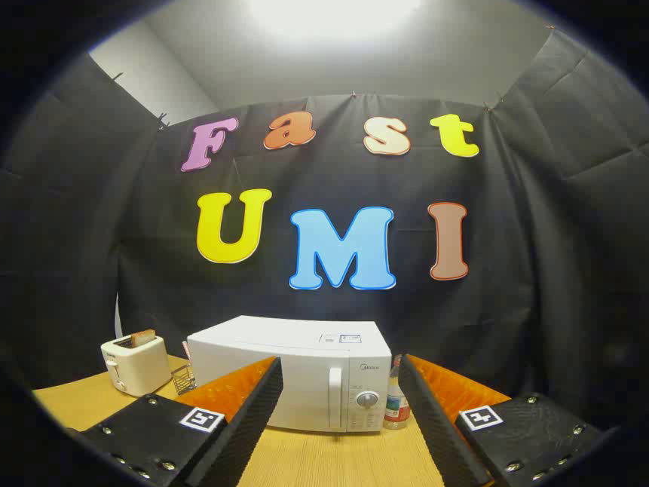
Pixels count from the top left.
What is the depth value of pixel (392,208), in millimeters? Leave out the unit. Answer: 789
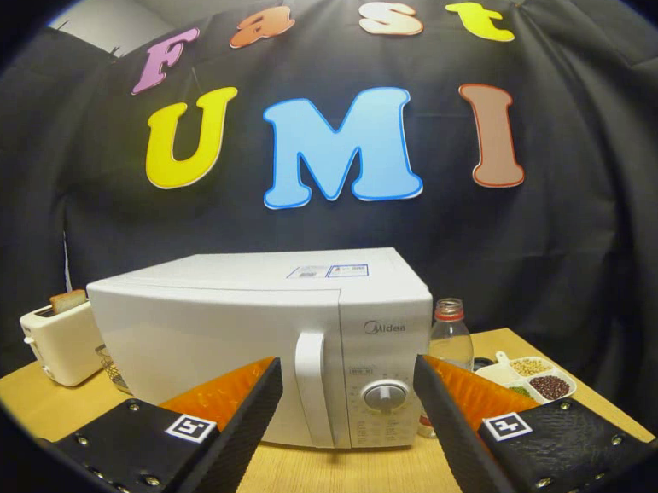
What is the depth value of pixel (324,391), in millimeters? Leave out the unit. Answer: 193
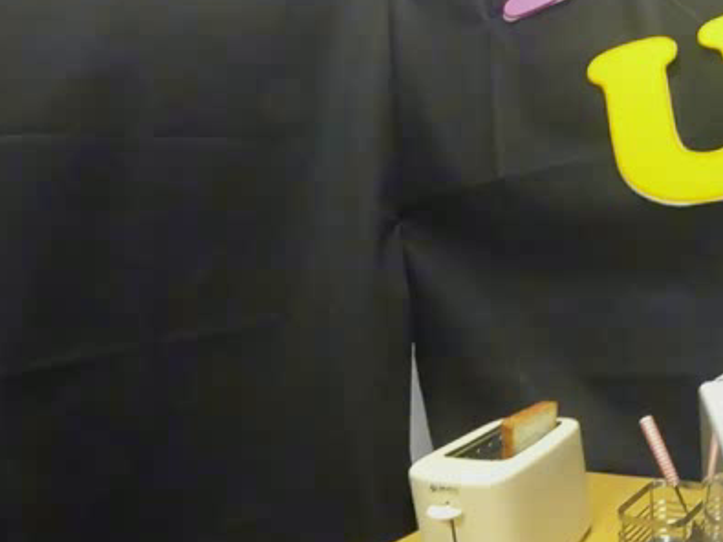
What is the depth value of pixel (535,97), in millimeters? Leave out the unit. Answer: 943
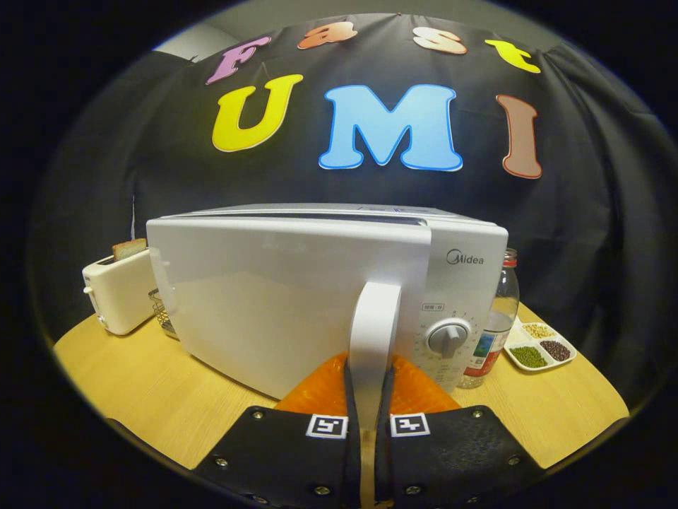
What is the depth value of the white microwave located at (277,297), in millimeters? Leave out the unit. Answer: 138
